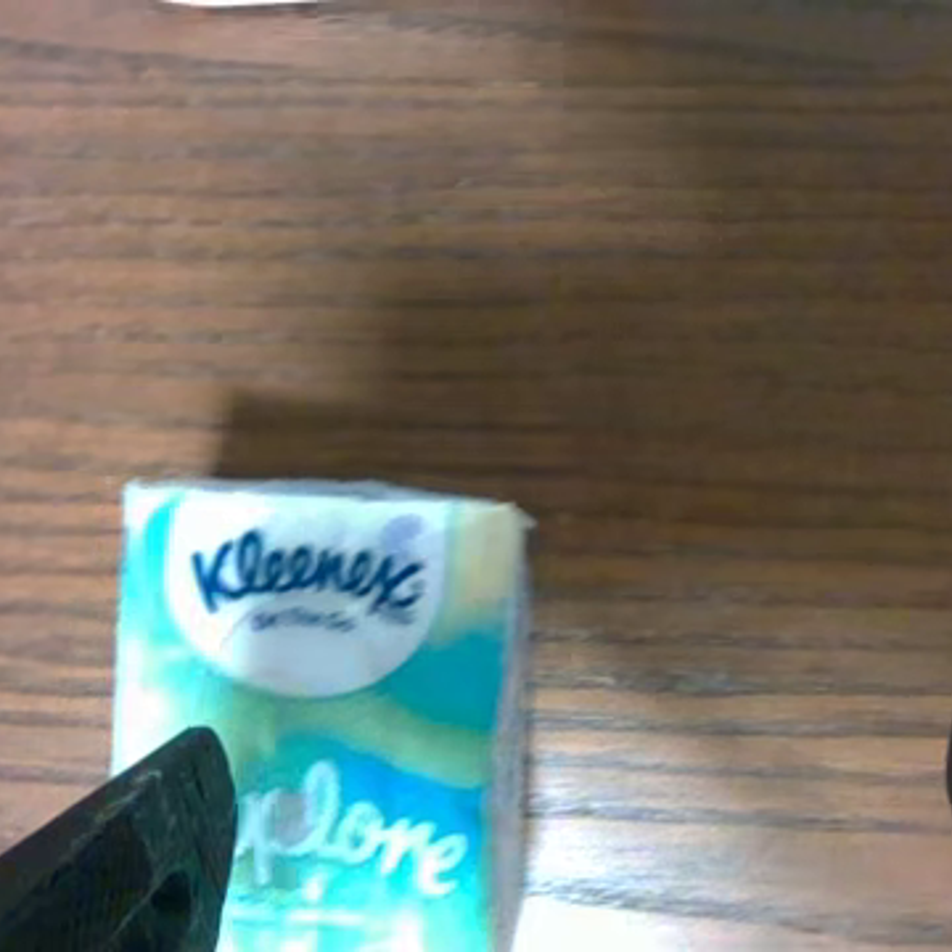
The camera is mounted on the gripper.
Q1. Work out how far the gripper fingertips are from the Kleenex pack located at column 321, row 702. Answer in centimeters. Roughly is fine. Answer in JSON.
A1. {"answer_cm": 3}

